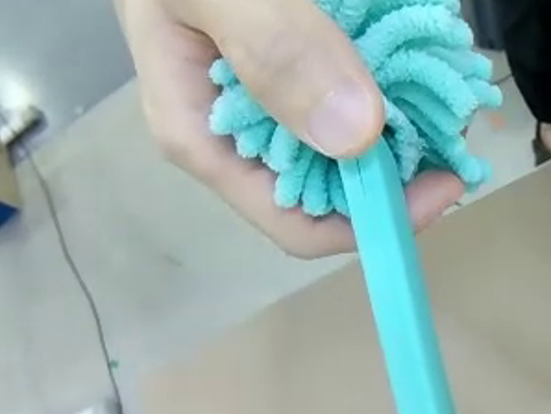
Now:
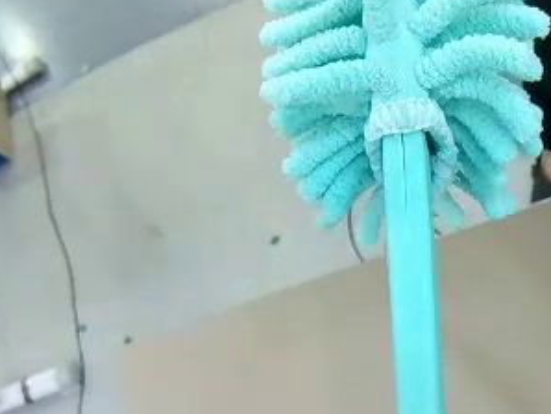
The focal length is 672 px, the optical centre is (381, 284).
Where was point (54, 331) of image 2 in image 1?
[87, 371]
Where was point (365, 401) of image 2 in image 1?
[382, 393]
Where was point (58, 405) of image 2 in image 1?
out of view
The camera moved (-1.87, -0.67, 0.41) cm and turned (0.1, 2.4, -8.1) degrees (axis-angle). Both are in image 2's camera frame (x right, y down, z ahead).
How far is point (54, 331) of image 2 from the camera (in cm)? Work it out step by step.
In image 1: (87, 371)
Lens distortion: too large to triangulate
Depth ≈ 156.5 cm
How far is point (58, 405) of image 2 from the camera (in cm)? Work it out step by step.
In image 1: out of view, so can't triangulate
Depth ≈ 151.6 cm
